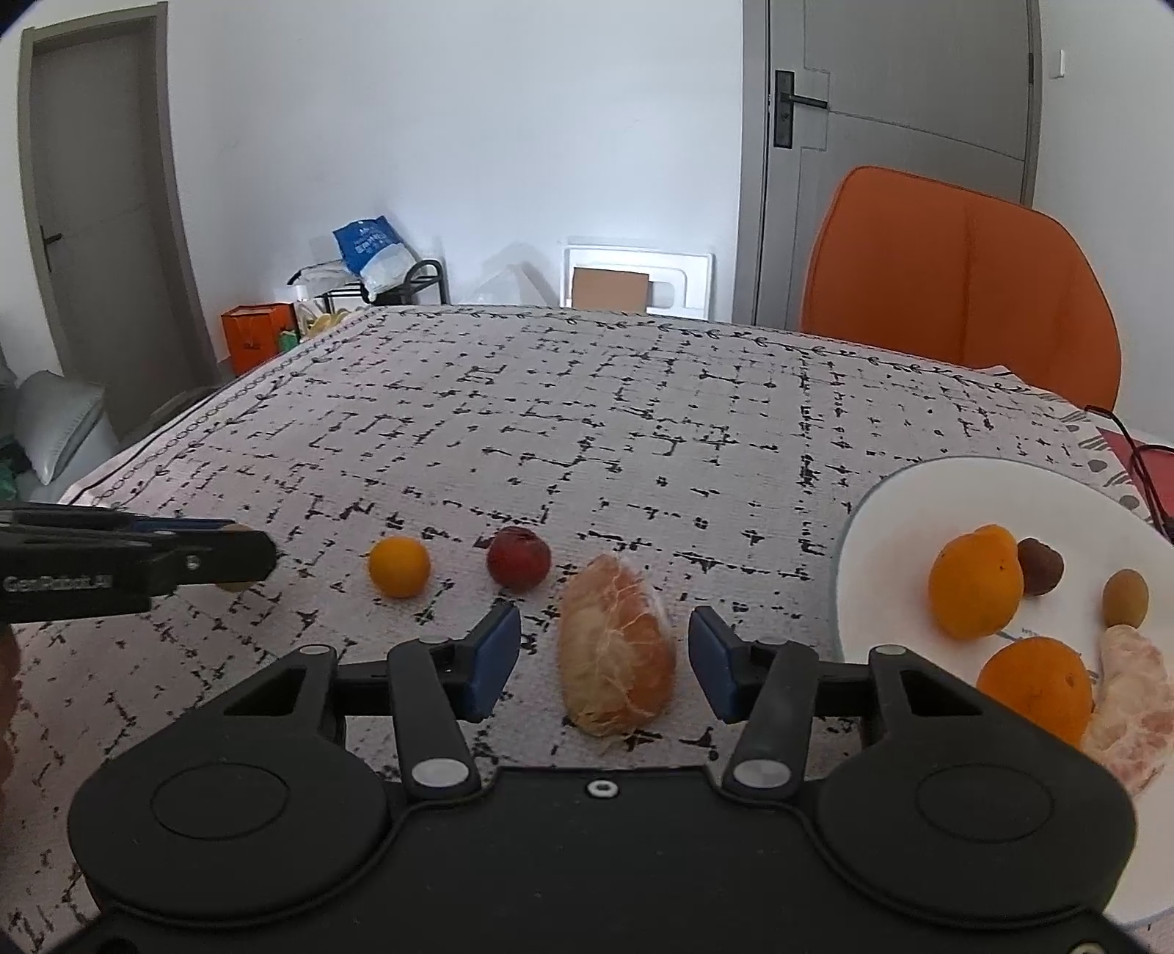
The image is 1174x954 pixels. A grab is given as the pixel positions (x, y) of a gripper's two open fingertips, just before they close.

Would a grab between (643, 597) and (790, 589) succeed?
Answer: No

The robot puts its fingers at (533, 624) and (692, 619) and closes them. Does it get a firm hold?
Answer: Yes

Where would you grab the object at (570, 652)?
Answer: [[528, 655], [702, 649]]

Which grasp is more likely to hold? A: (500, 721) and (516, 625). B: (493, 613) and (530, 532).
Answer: B

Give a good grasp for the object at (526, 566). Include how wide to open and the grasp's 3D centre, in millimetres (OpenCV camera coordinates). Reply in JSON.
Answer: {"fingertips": [[501, 626], [536, 525]], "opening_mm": 55, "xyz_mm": [-32, 33, 207]}

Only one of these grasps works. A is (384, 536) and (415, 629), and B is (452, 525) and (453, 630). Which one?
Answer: A

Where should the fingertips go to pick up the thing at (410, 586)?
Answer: [[371, 602], [434, 552]]

